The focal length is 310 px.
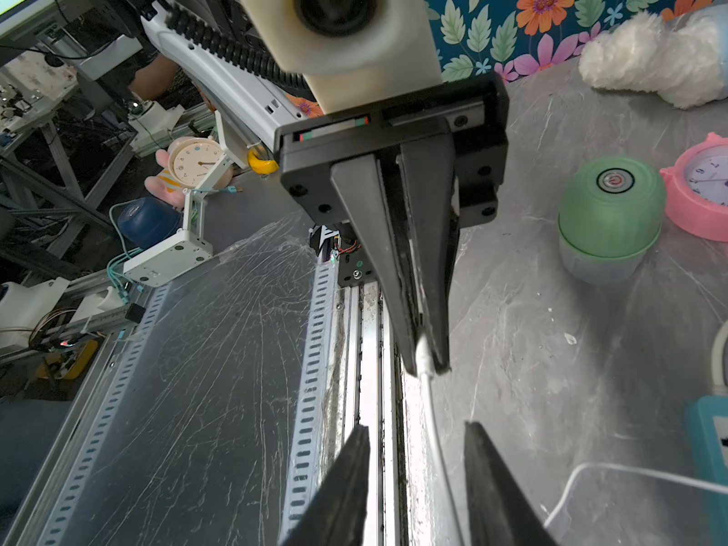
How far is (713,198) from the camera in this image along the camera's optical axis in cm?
26.7

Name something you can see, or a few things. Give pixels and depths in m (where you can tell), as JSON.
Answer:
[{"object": "mint-green meat grinder", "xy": [612, 213], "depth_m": 0.234}, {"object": "cable", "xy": [432, 426]}]

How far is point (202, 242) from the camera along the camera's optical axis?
0.673 metres

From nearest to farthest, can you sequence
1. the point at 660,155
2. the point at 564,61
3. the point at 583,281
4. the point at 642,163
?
1. the point at 642,163
2. the point at 583,281
3. the point at 660,155
4. the point at 564,61

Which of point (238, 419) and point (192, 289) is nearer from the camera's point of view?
point (238, 419)

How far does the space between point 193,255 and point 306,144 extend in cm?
61.3

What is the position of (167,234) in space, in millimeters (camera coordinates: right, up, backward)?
(-390, 74, -683)

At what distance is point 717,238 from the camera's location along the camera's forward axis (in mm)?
266

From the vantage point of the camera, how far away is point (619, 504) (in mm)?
226

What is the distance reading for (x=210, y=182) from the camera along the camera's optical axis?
0.775 m

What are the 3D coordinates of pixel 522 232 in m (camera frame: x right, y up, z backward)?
(0.215, 0.051, -0.386)

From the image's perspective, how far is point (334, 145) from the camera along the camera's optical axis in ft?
0.430

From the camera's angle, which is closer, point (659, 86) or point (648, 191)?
point (648, 191)

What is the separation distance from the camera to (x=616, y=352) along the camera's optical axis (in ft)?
0.899

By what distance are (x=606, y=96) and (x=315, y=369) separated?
1.947ft

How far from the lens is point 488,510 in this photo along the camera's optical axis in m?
0.064

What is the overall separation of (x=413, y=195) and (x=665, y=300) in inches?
13.03

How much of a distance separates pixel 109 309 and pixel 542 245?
84.9 cm
